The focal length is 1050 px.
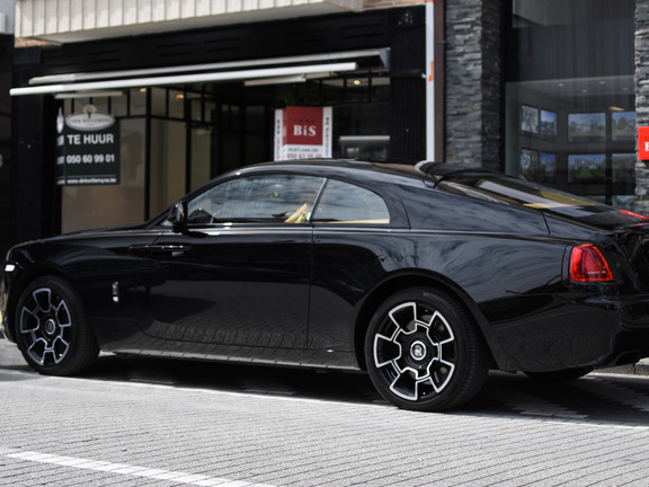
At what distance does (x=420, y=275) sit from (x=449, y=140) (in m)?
7.20

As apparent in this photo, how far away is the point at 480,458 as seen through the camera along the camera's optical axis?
15.1 ft

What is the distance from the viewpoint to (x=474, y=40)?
12.7m

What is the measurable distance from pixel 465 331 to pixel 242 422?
1312 mm

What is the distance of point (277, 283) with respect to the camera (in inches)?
256

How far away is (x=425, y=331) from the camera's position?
5935 millimetres

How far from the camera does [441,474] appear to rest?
4279 mm

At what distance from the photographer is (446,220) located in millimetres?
6078

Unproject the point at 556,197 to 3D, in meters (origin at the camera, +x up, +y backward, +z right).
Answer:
(0.28, -6.46, 1.43)

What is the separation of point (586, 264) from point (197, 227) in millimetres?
2704

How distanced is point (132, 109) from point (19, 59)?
2.11 metres

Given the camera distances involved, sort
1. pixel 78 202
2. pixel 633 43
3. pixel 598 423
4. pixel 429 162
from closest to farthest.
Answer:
pixel 598 423 → pixel 429 162 → pixel 633 43 → pixel 78 202

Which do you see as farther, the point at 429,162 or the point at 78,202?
the point at 78,202

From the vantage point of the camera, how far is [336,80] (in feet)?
45.5

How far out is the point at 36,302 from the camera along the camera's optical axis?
7711 millimetres

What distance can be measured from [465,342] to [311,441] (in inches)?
47.0

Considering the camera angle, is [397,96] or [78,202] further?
[78,202]

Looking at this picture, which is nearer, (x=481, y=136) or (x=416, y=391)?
(x=416, y=391)

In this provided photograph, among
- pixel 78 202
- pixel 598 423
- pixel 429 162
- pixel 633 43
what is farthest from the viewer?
pixel 78 202

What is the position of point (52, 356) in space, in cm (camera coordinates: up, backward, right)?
(-83, -768, -199)

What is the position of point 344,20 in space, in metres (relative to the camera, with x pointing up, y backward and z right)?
(2.86, -13.47, 0.25)

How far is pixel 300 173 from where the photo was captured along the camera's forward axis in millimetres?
6790

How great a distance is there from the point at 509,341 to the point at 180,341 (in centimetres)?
236
